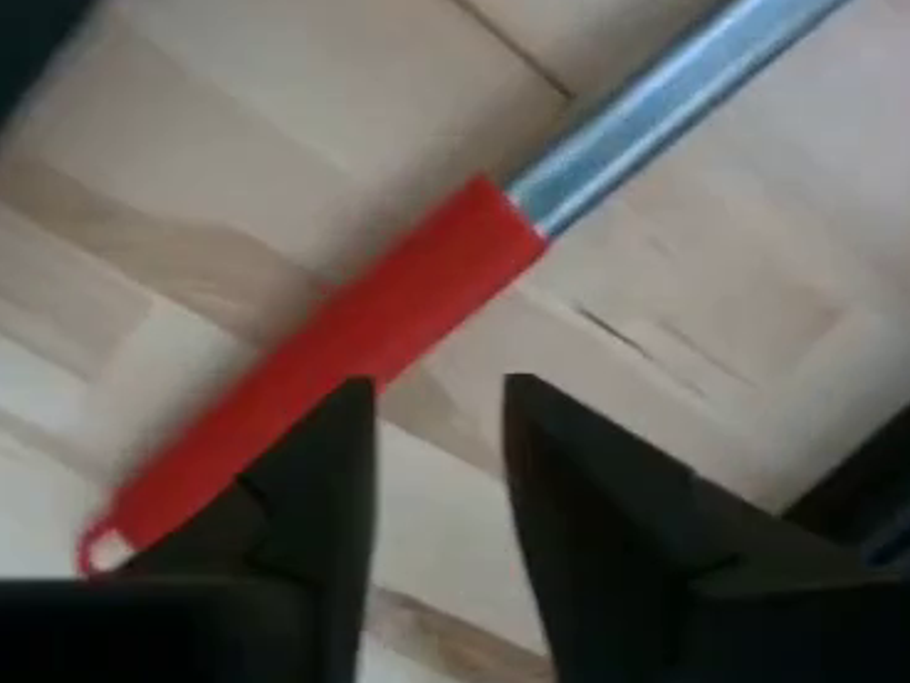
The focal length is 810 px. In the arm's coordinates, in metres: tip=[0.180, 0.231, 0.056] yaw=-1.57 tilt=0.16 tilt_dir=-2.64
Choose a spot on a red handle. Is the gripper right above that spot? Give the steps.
Red handle: at (471, 248)
Going straight down, the gripper lands at: (412, 226)
Error right in the picture ≈ 0.012 m
Error up in the picture ≈ -0.002 m
Picture right, in the arm's axes = (cos(yaw), sin(yaw)) = (cos(-1.57), sin(-1.57)) = (0.001, -1.000)
Picture up, in the arm's axes = (-sin(yaw), cos(yaw)) = (1.000, 0.001)
Move = error right × picture right + error up × picture up = 0.012 × (0.001, -1.000) + (-0.002) × (1.000, 0.001) = (-0.002, -0.012) m
New position = tip + move = (0.180, 0.231) + (-0.002, -0.012) = (0.178, 0.219) m
Length of the move = √((-0.002)² + (-0.012)²) = 0.012 m
Lined up (within 0.02 m)? 0.012 < 0.02, so yes
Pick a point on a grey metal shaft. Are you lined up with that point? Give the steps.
Grey metal shaft: at (646, 102)
Going straight down, the gripper lands at: (412, 226)
Error right in the picture ≈ 0.045 m
Error up in the picture ≈ 0.026 m
Picture right, in the arm's axes = (cos(yaw), sin(yaw)) = (cos(-1.57), sin(-1.57)) = (0.001, -1.000)
Picture up, in the arm's axes = (-sin(yaw), cos(yaw)) = (1.000, 0.001)
Move = error right × picture right + error up × picture up = 0.045 × (0.001, -1.000) + 0.026 × (1.000, 0.001) = (0.026, -0.045) m
New position = tip + move = (0.180, 0.231) + (0.026, -0.045) = (0.206, 0.186) m
Length of the move = √(0.026² + (-0.045)²) = 0.052 m
Lined up (within 0.02 m)? 0.052 ≥ 0.02, so no
